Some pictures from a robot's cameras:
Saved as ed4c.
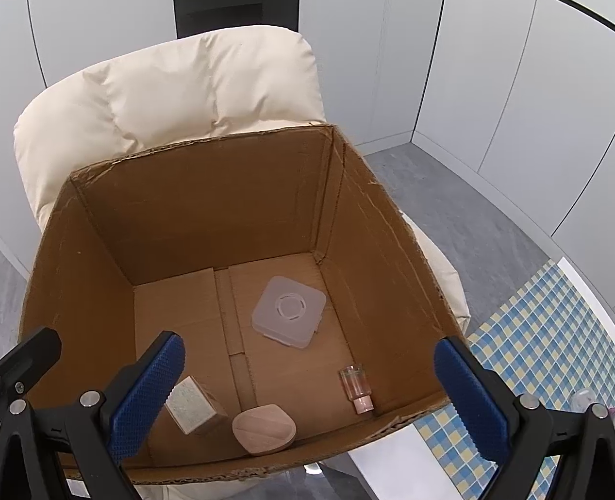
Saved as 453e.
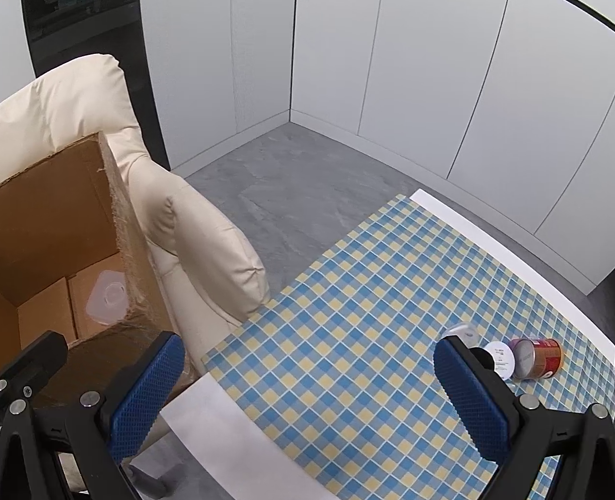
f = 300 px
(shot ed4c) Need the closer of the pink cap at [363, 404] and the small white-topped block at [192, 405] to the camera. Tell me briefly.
Closer: the small white-topped block
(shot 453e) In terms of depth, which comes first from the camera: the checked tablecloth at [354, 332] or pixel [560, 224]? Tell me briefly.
The checked tablecloth at [354, 332].
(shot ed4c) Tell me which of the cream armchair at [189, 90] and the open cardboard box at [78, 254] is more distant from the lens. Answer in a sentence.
The cream armchair sits farther back.
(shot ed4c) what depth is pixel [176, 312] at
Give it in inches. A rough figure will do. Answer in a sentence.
That's 14 in.
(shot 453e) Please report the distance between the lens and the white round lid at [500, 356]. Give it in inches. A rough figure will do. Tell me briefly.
Roughly 12 in from the viewpoint.
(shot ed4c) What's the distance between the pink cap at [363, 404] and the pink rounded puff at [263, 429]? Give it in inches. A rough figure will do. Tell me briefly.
Around 5 in.
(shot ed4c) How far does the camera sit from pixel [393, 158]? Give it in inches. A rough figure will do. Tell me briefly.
Close to 54 in.
